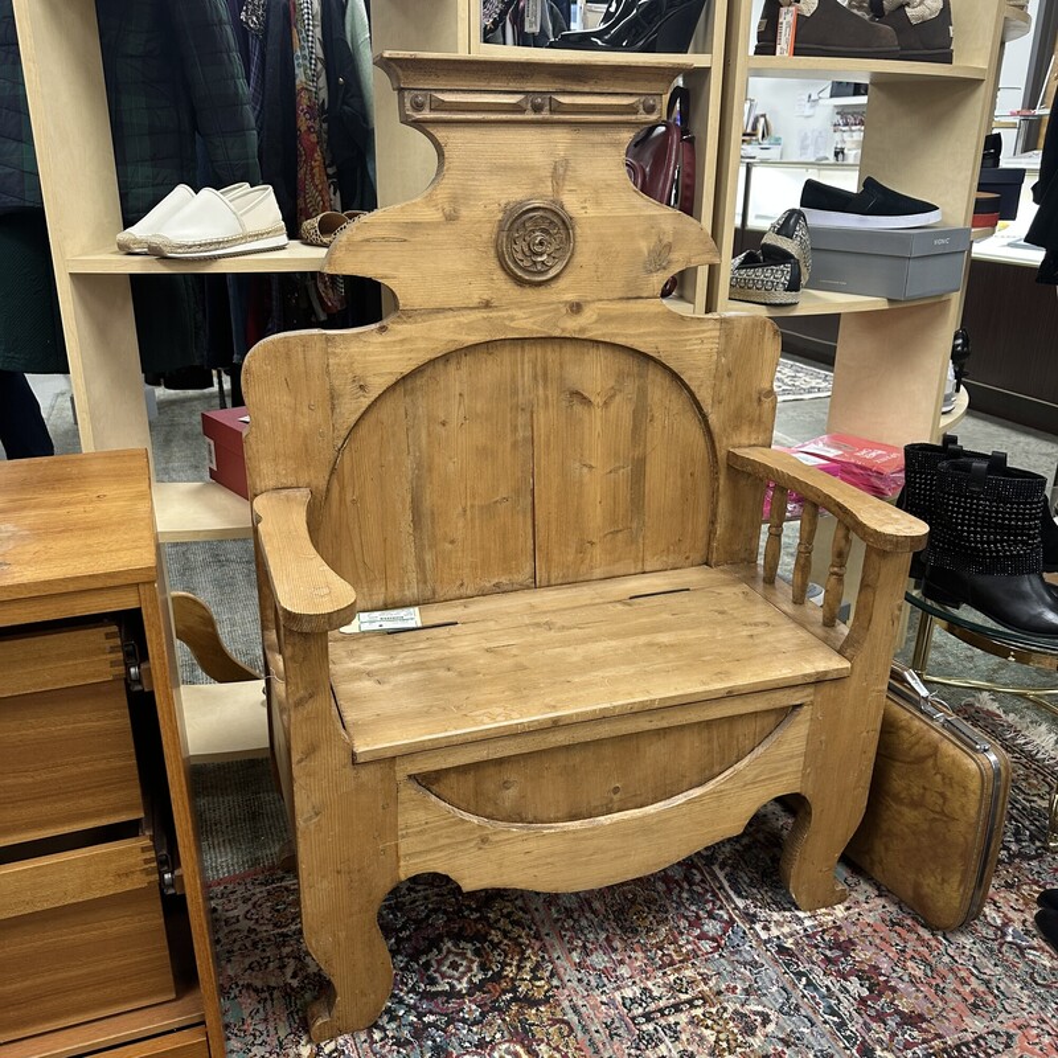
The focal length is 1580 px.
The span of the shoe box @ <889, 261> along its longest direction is 0.30 meters.
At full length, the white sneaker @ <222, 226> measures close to 0.23 meters.
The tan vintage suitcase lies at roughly 2.61 meters from the camera.
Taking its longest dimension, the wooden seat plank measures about 0.79 meters.
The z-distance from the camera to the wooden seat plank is 2.51 meters.
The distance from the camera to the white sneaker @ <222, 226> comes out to 2.64 meters.
